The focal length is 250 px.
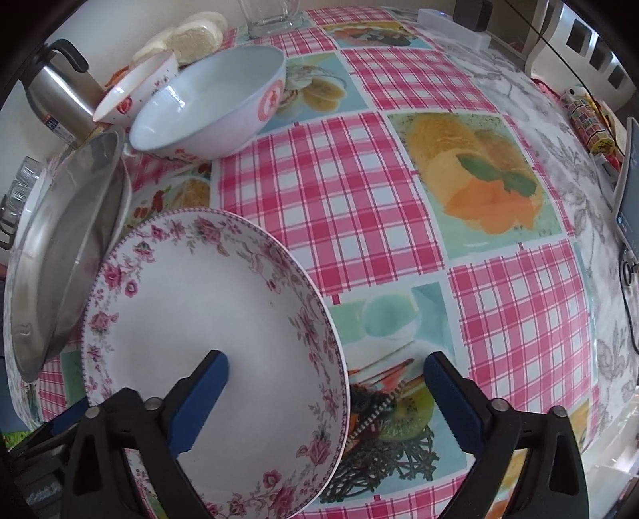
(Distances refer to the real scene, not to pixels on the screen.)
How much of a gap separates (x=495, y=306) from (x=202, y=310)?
6.51 inches

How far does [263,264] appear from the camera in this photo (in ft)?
0.37

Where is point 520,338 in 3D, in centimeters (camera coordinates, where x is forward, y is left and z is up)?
(10.7, -11.6, -3.3)

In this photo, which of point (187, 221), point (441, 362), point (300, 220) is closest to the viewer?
point (441, 362)

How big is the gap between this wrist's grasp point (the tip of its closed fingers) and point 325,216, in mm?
73

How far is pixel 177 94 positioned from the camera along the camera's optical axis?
0.410ft

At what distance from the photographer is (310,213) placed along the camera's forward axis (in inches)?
5.32

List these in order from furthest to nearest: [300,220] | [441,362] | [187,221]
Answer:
[300,220], [187,221], [441,362]

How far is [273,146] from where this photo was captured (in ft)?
0.49

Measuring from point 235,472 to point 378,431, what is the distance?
84 millimetres

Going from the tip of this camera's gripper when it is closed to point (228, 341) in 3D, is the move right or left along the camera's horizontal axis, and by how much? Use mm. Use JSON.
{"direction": "left", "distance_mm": 52}

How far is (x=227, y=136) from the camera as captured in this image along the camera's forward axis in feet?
0.35

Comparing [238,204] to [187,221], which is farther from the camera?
[238,204]

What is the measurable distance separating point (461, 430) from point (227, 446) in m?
0.12

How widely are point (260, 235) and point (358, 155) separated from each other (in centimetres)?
8.6

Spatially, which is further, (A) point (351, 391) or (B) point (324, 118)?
(B) point (324, 118)

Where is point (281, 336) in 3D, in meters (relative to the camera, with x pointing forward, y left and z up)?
(0.119, 0.021, -0.027)

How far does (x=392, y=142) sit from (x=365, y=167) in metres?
0.03

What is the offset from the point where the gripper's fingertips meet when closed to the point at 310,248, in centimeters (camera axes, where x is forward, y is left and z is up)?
(0.1, 0.8, 5.4)

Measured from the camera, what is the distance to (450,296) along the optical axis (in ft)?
0.39

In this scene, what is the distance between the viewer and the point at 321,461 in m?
0.09

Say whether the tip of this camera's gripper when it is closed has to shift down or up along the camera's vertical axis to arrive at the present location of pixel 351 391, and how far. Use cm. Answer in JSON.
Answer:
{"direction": "down", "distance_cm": 1.8}

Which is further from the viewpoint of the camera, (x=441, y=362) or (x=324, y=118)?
(x=324, y=118)

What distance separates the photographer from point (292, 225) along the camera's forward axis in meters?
0.14

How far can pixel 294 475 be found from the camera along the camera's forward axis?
0.302 feet

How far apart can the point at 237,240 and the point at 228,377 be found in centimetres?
7.0

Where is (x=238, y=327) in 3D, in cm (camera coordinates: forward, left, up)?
(12.2, 4.5, -2.4)
